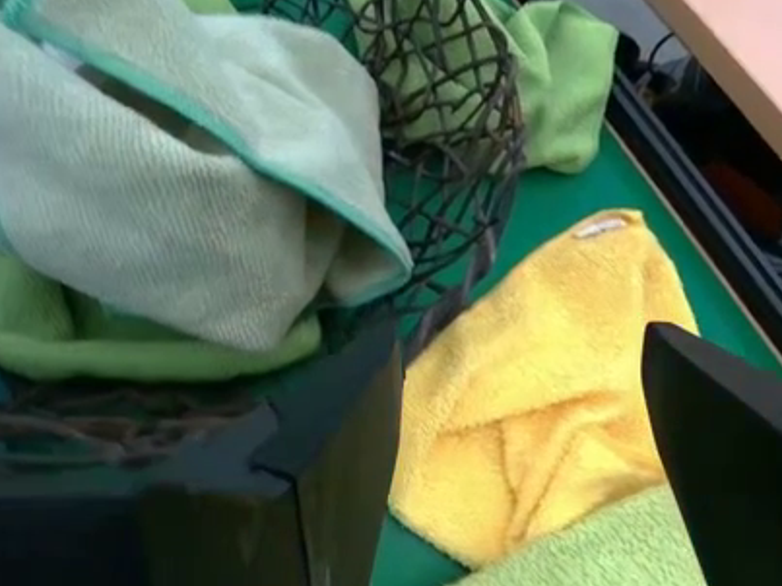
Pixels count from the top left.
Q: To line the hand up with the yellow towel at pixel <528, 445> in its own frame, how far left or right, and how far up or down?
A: 0.020 meters to the right and 0.141 meters down
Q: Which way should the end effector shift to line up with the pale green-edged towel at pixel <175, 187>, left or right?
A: Left
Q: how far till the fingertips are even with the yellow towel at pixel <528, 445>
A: 0.160 meters
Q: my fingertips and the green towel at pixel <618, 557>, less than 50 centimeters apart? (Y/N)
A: Y
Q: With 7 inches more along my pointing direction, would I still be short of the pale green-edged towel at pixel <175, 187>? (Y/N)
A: N
